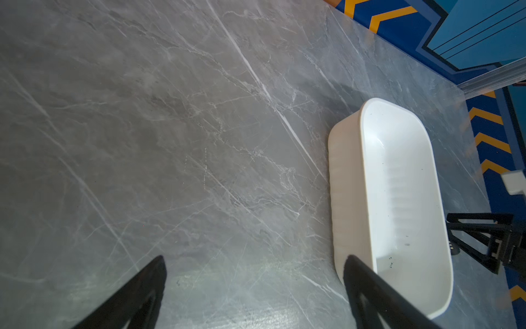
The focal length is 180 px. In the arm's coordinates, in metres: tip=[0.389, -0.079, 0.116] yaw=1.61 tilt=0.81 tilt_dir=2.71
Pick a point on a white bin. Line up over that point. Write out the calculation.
White bin: pixel (386, 201)
Spot straight below the gripper: (210, 239)
Gap right in the image ≈ 0.300 m
Gap up in the image ≈ 0.037 m
Image right, in the arm's axes = (cos(yaw), sin(yaw)) = (cos(1.61), sin(1.61)) = (-0.039, 0.999)
Image up, in the arm's axes = (-sin(yaw), cos(yaw)) = (-0.999, -0.039)
Move = gap right × image right + gap up × image up = 0.300 × (-0.039, 0.999) + 0.037 × (-0.999, -0.039) = (-0.049, 0.298) m
Goal = tip + move = (0.389, -0.079) + (-0.049, 0.298) = (0.340, 0.219) m
Distance to move = √((-0.049)² + 0.298²) = 0.302 m
Already lined up (within 0.02 m)? 0.302 ≥ 0.02, so no
